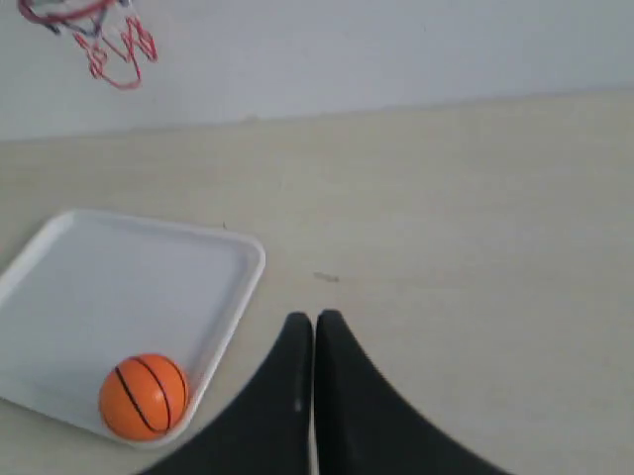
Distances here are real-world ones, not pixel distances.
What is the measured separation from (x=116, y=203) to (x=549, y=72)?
48.5 cm

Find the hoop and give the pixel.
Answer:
(90,30)

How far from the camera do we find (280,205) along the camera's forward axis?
1.629 ft

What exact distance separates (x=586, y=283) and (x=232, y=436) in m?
0.377

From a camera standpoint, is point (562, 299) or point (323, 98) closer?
point (562, 299)

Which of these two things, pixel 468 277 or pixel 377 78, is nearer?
pixel 468 277

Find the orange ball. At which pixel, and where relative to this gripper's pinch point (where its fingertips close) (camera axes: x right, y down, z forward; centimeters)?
(145,397), offset (-11.1, 8.5, 20.1)

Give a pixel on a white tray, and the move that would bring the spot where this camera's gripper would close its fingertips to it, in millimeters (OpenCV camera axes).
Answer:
(90, 287), offset (-214, 35, 349)

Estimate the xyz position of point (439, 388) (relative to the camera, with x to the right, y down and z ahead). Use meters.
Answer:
(0.086, 0.119, 0.342)

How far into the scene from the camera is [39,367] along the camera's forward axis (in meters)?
0.419

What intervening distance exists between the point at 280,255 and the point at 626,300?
10.86 inches

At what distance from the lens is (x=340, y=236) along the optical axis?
0.453 m

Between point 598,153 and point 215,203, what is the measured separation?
0.378 m

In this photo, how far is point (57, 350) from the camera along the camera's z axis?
0.427 m

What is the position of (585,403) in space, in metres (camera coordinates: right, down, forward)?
(0.174, 0.119, 0.317)

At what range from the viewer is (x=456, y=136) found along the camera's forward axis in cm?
51.7

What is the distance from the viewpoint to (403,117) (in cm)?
55.6

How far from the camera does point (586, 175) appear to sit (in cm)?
44.7

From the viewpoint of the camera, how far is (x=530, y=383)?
0.332 m

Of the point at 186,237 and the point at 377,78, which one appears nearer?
the point at 186,237
